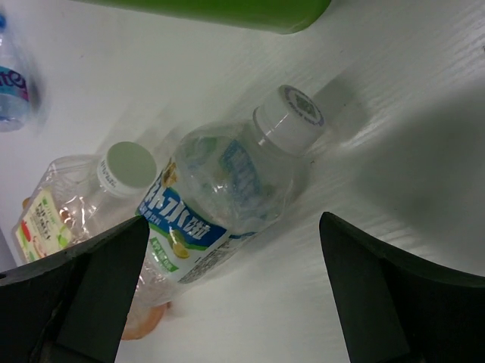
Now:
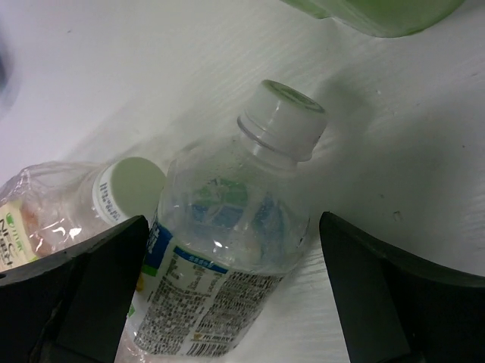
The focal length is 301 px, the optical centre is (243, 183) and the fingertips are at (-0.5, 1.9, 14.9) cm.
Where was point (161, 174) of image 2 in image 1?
[150, 156]
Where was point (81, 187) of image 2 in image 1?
[91, 172]
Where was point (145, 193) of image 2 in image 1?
[136, 169]
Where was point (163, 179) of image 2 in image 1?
[152, 160]
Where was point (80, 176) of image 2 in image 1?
[90, 164]
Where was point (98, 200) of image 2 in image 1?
[102, 176]
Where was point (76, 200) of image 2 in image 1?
[89, 183]
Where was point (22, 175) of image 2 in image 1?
[50, 167]
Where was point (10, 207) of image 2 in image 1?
[44, 192]
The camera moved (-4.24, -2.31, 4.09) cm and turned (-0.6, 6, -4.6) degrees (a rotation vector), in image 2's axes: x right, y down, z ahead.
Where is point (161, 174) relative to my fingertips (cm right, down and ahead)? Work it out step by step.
In image 1: (150, 156)
Lens distortion: small
Without the rotation = (150, 156) rotated by (0.6, -6, 4.6) degrees = (117, 143)
Disparity in x = 117 - 161 = -44 px
Pixels from centre = 117 - 243 = -126 px
Depth = (focal length × move right - pixels from centre × move ahead) / disparity = (301 × (-4.24) - (-126) × 4.09) / (-44) = (-1276.24 - (-515.34)) / (-44) = -760.9 / (-44) = 17.3 cm
Right of the camera = (x - centre x) × depth / focal length = (161 - 243) × 17.3 / 301 = -4.7 cm
Down from the camera = (y - centre y) × depth / focal length = (174 - 183) × 17.3 / 301 = -0.5 cm
Offset = (right, down, depth) - fingertips = (-4.7, -0.5, 17.3) - (-0.5, 1.9, 14.9) = (-4.2, -2.4, 2.4) cm
Between the fingers? no
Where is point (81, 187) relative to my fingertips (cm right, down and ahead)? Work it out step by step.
In image 1: (91, 172)
Lens distortion: small
Without the rotation = (91, 172) rotated by (0.6, -6, 4.6) degrees = (51, 154)
Disparity in y = 154 - 187 = -33 px
Pixels from centre = 154 - 183 = -29 px
Depth = (focal length × move down - pixels from centre × move ahead) / disparity = (301 × (-2.31) - (-29) × 4.09) / (-33) = (-695.31 - (-118.61)) / (-33) = -576.7 / (-33) = 17.5 cm
Right of the camera ≈ -9.6 cm
Down from the camera ≈ 0.2 cm
Offset = (right, down, depth) - fingertips = (-9.6, 0.2, 17.5) - (-0.5, 1.9, 14.9) = (-9.1, -1.7, 2.6) cm
Between the fingers? no
